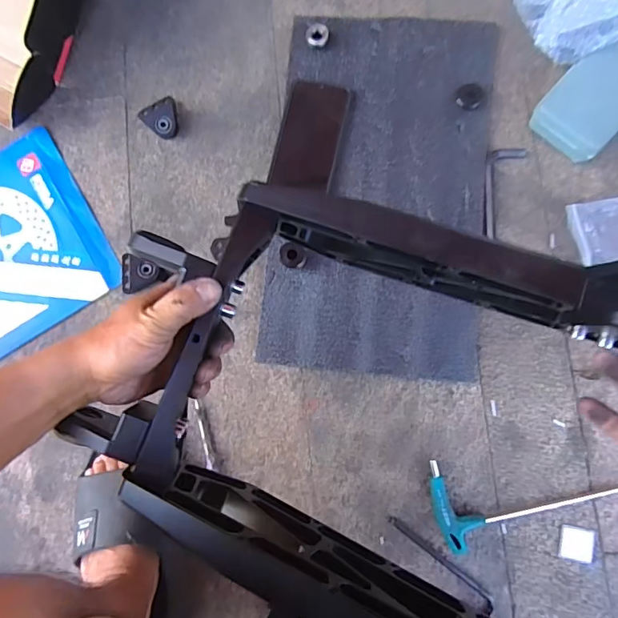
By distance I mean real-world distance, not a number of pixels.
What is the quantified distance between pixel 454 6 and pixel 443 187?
0.237 m

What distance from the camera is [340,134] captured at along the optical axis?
562 mm

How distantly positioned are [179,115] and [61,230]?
0.207 meters

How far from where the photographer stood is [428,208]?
1.812 ft

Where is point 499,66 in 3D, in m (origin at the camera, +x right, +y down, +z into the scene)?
(0.230, -0.294, 0.568)

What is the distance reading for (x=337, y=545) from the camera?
34.7 centimetres

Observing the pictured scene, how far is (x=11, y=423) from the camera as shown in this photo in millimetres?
296

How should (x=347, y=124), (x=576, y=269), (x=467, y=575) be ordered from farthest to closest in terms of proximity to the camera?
(x=347, y=124)
(x=467, y=575)
(x=576, y=269)

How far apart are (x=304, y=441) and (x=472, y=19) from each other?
0.552 metres

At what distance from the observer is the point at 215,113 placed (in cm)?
59.6

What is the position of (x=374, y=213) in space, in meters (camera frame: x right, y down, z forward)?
(0.043, -0.063, 0.310)

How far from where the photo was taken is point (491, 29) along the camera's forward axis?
570mm

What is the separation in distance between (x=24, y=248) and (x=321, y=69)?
43.1 cm

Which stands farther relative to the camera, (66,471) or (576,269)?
(66,471)

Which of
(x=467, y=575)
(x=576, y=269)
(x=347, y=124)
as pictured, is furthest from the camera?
(x=347, y=124)

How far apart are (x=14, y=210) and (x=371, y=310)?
46.2 cm

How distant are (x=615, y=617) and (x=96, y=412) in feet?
1.817

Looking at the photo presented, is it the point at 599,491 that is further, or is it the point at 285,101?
the point at 285,101

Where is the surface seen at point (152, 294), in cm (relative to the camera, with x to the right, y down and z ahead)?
(-11.3, -1.0, 33.8)

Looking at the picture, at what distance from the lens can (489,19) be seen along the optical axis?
0.578 meters

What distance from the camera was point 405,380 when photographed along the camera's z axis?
536 millimetres

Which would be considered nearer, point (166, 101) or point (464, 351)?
point (464, 351)

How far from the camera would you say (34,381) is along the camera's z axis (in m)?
0.299
